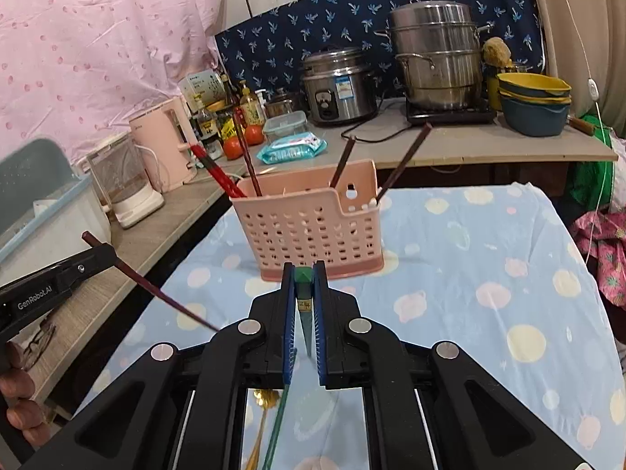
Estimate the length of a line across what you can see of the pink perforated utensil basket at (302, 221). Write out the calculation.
Actual size ~ 17.8 cm
Opposite edges: (245, 233), (379, 215)
Apparent size = sqrt((379 - 245)**2 + (233 - 215)**2) = 135 px
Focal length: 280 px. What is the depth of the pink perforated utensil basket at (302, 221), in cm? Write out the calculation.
Distance from the camera = focal length * actual size / apparent size = 280 * 17.8 / 135 = 36.9 cm
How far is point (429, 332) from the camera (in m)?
0.273
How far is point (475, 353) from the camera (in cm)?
22.9
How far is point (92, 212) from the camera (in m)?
0.454
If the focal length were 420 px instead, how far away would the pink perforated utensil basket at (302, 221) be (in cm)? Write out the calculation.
Distance from the camera = focal length * actual size / apparent size = 420 * 17.8 / 135 = 55.4 cm
